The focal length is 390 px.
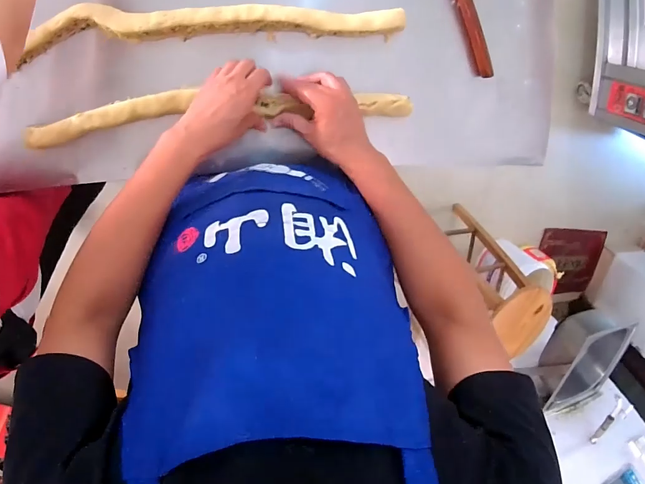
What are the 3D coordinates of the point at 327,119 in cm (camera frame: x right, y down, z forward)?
(0.9, -15.5, 47.5)

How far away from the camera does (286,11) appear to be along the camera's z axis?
0.477 metres

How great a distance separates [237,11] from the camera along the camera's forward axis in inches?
17.97

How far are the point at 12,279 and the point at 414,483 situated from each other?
57.3 cm

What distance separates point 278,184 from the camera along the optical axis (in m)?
0.462

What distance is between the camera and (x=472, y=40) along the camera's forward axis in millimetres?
556

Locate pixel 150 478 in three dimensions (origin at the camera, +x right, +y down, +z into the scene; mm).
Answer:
(-95, 143, 180)

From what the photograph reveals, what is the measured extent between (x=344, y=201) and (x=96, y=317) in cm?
31.9

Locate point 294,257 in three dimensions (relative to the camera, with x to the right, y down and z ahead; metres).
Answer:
(-0.026, 0.014, 0.352)

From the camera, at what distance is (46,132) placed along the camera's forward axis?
438 millimetres

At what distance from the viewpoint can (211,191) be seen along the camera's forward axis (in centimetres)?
46.6

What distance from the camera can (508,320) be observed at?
1055 mm

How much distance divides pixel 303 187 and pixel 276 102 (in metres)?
0.149

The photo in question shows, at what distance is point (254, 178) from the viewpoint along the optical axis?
18.77 inches

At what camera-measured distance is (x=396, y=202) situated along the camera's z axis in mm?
477
